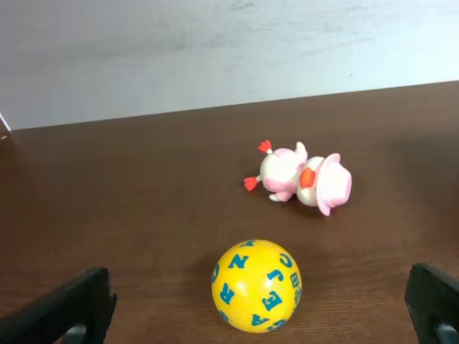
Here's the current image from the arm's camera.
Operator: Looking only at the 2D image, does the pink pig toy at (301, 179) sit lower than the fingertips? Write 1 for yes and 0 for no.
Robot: 0.
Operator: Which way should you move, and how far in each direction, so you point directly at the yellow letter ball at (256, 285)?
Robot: Left 0.3 cm, down 8.6 cm.
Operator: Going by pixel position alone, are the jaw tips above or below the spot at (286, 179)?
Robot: Below.
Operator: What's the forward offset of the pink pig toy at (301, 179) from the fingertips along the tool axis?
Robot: 20.7 cm.
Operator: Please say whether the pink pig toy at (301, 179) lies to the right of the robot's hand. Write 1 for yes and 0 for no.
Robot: 1
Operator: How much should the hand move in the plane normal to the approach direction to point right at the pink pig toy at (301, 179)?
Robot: Right 3.9 cm, down 7.1 cm.
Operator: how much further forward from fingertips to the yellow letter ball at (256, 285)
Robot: 8.2 cm.
